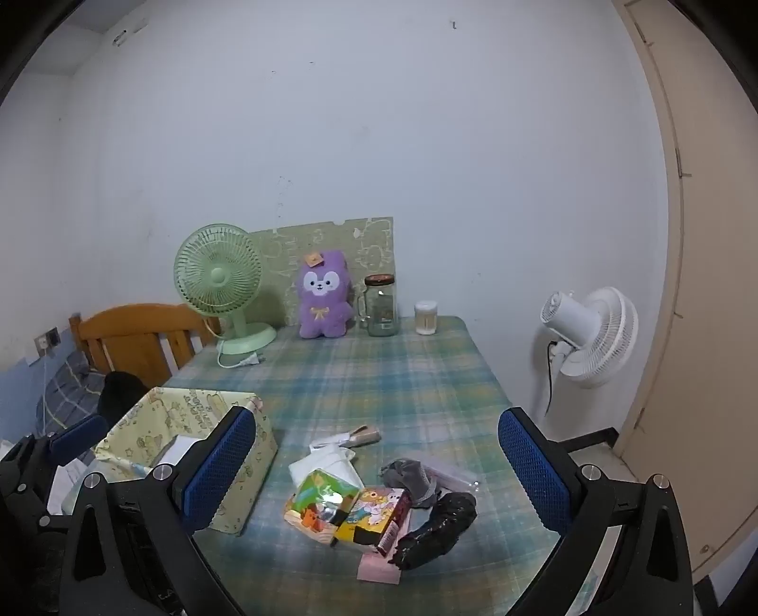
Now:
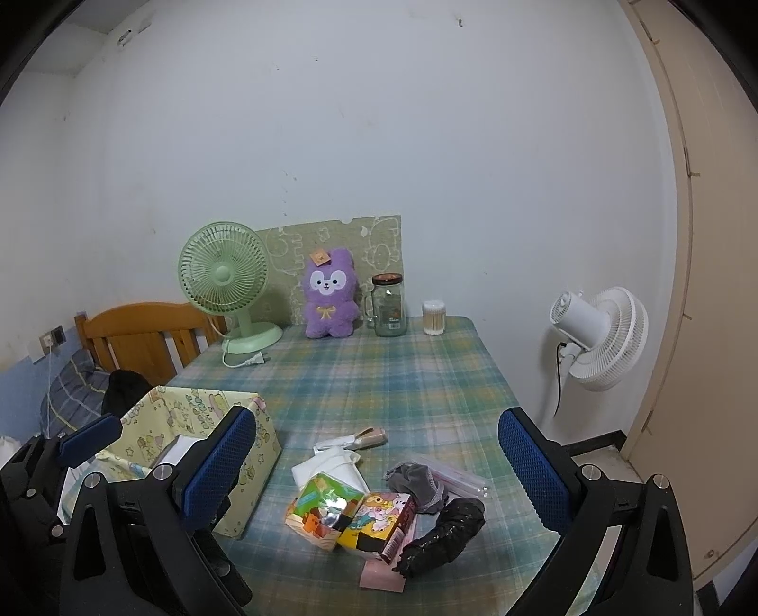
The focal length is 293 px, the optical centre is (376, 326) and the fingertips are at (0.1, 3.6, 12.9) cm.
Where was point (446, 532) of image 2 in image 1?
[439, 524]
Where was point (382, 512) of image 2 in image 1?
[377, 506]
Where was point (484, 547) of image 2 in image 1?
[477, 540]
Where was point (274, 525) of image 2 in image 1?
[273, 521]
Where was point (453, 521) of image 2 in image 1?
[445, 514]
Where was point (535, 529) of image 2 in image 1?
[527, 522]
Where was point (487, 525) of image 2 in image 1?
[479, 518]
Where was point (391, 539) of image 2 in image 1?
[386, 532]
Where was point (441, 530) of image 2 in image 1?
[435, 523]
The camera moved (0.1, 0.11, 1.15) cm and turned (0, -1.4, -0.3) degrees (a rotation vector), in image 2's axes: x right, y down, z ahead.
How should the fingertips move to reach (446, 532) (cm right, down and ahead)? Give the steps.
In image 1: (439, 524)
Lens distortion: too large to triangulate
Depth by eye ~ 19.8 cm
Right of the camera ~ 5.9 cm
Down from the camera ~ 17.4 cm
Offset = (right, down, depth) - fingertips = (5.9, 17.4, 19.8) - (0.1, 3.6, 12.9) = (5.8, 13.8, 6.9) cm
Between the fingers? no
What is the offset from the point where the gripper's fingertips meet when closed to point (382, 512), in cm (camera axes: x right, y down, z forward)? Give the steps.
In image 1: (377, 506)
Lens distortion: too large to triangulate
Depth by eye ~ 23.8 cm
Right of the camera ~ 0.5 cm
Down from the camera ~ 17.7 cm
Offset = (right, down, depth) - fingertips = (0.5, 17.7, 23.8) - (0.1, 3.6, 12.9) = (0.4, 14.1, 10.9) cm
Between the fingers? no
